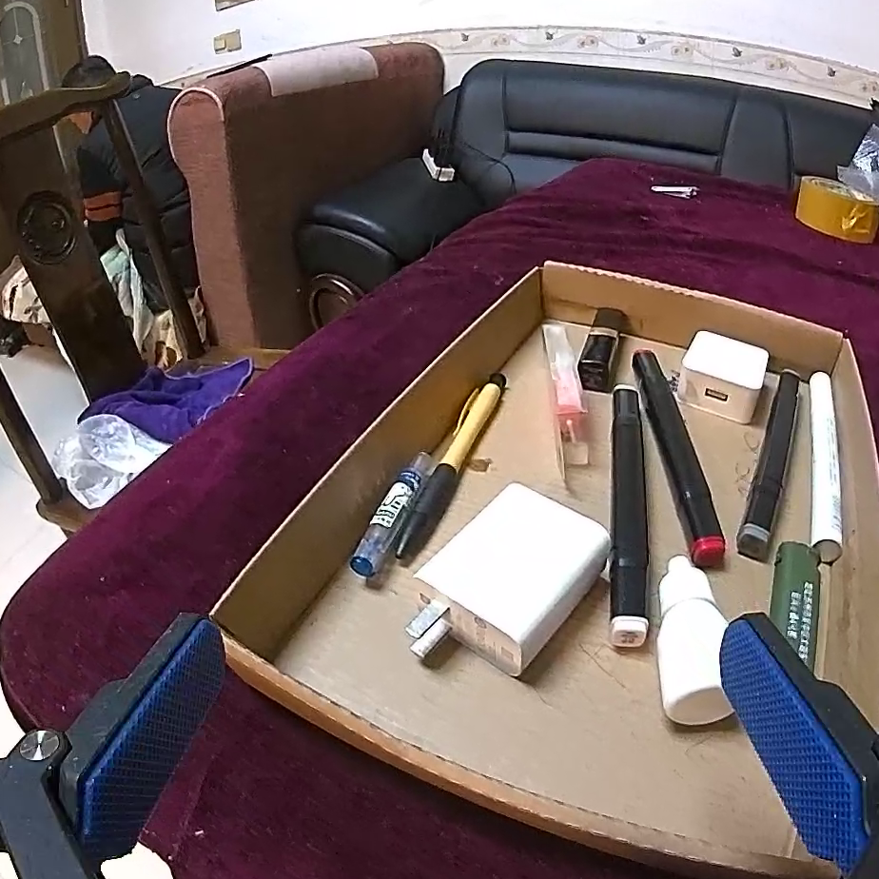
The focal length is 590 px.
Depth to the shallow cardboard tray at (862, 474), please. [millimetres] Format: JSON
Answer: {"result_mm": 214}
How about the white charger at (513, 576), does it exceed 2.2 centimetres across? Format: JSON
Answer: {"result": true}
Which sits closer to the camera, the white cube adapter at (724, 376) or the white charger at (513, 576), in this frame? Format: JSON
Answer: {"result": "white charger"}
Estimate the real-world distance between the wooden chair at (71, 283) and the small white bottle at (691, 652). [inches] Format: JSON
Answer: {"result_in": 32}
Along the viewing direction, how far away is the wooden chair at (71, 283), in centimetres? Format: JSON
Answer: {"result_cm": 63}
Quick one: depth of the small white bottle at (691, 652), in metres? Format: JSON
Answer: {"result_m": 0.16}
